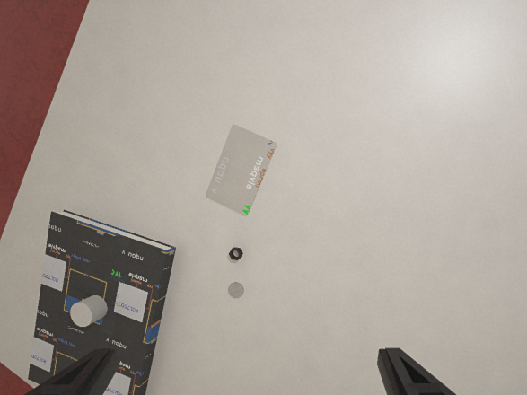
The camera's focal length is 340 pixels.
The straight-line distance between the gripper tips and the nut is 284 millimeters.
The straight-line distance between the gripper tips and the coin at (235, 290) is 293 millimeters.
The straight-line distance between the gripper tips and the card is 286 millimeters.
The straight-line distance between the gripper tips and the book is 351 millimeters.
